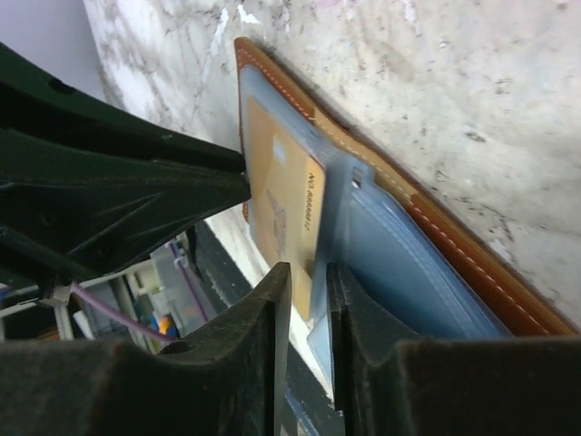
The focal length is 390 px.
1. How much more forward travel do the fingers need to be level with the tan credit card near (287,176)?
Around 23 millimetres.
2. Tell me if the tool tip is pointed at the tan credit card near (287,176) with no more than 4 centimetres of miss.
Yep.
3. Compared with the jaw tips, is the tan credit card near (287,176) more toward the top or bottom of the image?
Top.
